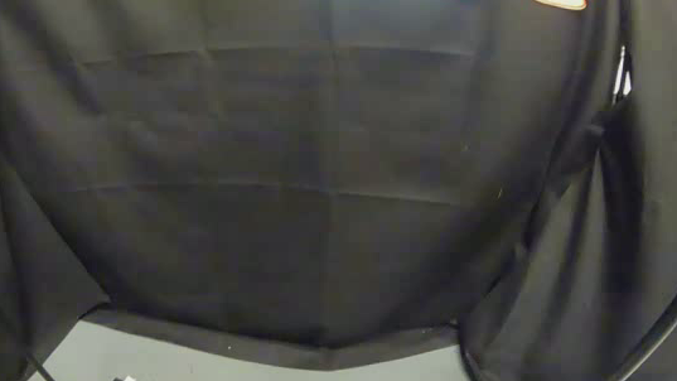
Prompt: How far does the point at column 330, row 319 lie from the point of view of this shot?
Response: 0.977 meters

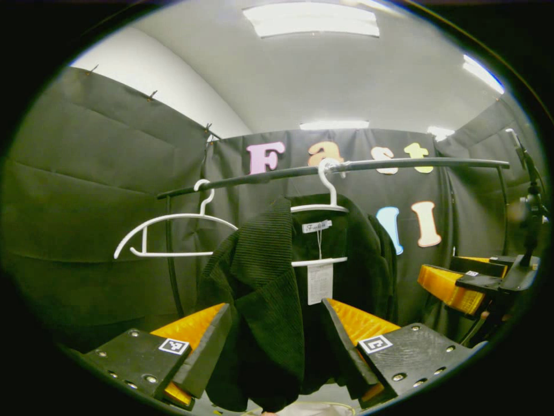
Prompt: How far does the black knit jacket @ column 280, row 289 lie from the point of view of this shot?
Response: 0.100 meters

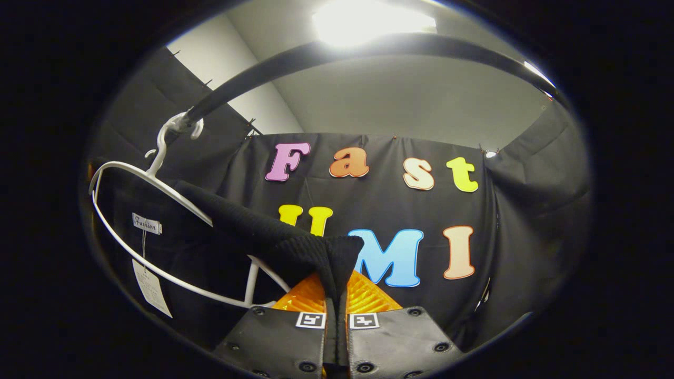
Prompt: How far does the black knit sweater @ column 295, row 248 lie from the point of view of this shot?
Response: 0.120 meters

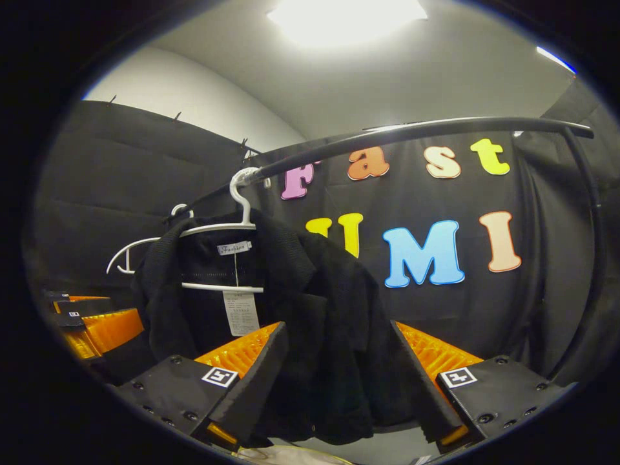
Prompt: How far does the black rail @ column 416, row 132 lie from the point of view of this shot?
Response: 0.151 meters

